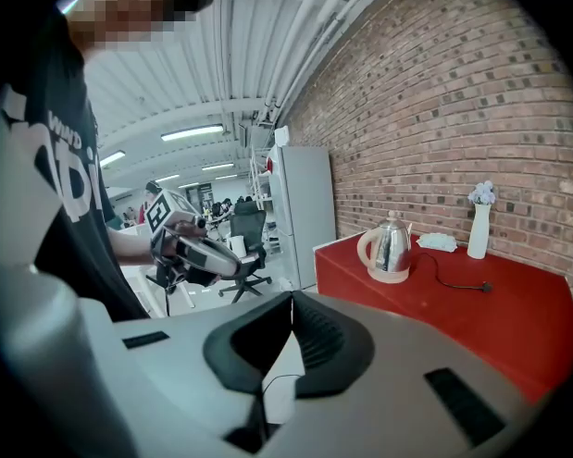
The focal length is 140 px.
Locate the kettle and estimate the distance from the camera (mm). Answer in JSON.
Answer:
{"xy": [389, 248], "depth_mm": 398}

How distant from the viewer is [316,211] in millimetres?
1366

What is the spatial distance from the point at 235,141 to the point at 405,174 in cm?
454.4

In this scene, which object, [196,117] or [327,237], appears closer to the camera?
[327,237]

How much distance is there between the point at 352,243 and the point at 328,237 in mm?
697

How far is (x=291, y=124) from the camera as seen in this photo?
211.3 centimetres

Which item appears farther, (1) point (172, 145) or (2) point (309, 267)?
(1) point (172, 145)

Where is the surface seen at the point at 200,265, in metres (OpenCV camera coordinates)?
(-0.126, 0.054, 0.185)

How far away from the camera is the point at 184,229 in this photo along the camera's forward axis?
205mm

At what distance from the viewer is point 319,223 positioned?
140.1 centimetres

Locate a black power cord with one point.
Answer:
(486,287)

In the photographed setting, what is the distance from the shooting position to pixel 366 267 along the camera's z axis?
52.5 cm

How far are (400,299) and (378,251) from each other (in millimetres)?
172

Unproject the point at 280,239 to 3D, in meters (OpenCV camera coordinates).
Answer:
(-0.080, 0.126, 1.718)

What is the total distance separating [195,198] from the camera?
4391 millimetres

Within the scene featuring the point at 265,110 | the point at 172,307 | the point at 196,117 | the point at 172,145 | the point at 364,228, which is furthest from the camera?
the point at 172,145

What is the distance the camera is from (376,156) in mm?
853

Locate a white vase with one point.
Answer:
[478, 230]

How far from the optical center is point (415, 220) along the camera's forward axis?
2.262ft

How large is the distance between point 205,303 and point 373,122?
238.8 centimetres
